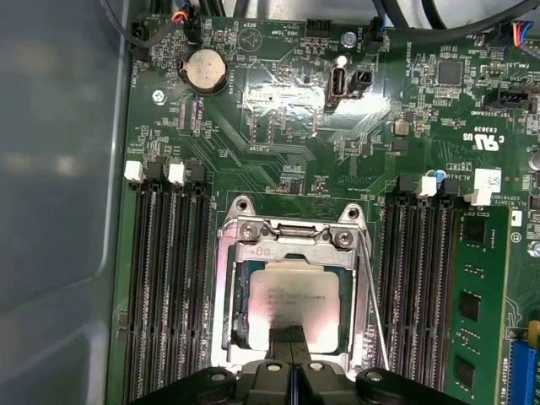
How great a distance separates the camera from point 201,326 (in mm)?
167

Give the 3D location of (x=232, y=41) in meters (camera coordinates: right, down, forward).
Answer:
(-0.018, -0.084, 0.171)

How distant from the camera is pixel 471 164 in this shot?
167 mm

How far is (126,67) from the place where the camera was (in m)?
0.17

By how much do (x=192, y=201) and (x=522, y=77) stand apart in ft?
0.58

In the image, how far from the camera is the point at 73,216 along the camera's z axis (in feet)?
0.45

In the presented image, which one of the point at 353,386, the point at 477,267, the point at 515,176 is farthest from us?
the point at 515,176

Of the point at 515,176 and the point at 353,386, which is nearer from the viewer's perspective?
the point at 353,386

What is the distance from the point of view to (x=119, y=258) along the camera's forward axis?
168 millimetres

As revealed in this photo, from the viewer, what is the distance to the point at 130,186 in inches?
6.24

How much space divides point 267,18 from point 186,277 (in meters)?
0.15

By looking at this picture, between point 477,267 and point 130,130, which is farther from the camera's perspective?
point 130,130

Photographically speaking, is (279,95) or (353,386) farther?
(279,95)

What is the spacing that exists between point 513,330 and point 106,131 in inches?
8.73

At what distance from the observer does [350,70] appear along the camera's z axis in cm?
16.9

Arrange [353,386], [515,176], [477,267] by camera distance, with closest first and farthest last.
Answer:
[353,386]
[477,267]
[515,176]

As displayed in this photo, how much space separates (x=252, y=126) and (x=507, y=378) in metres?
0.18

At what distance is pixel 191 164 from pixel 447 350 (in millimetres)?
150

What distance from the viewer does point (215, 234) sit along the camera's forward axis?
6.60 inches

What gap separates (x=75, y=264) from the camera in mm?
141

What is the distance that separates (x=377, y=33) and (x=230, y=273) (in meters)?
0.13

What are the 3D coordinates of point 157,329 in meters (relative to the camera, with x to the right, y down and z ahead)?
(-0.056, 0.062, 0.167)

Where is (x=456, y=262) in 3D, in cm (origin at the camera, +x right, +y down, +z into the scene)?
(9.0, 2.7, 15.8)
